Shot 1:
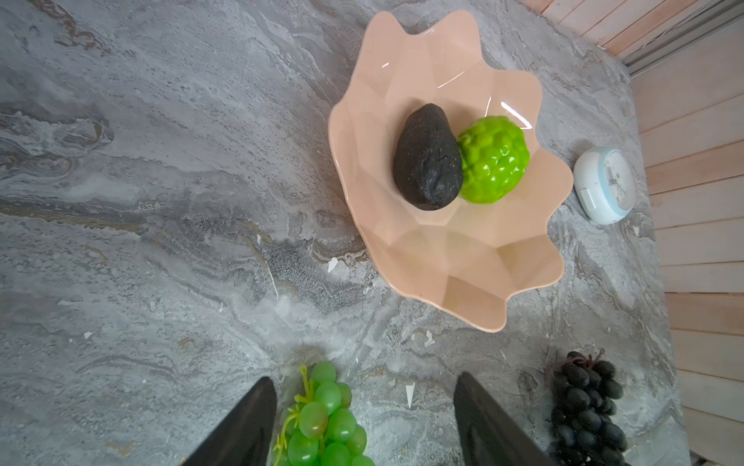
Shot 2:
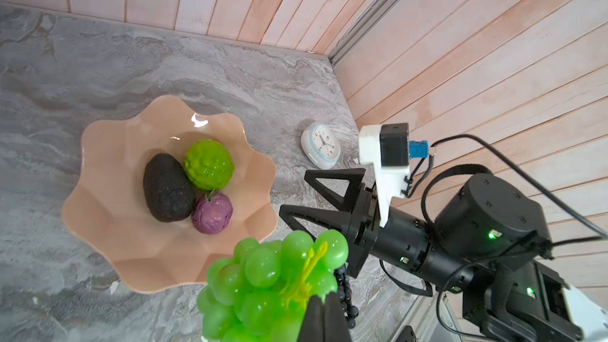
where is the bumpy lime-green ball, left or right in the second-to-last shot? Right
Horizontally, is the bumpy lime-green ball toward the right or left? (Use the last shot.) Left
